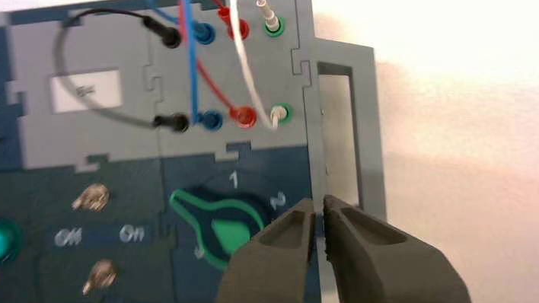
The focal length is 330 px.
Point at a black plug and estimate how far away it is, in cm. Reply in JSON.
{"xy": [167, 33], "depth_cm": 20.4}
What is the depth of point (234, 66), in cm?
21.5
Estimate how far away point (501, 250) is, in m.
0.292
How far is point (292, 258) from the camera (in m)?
0.080
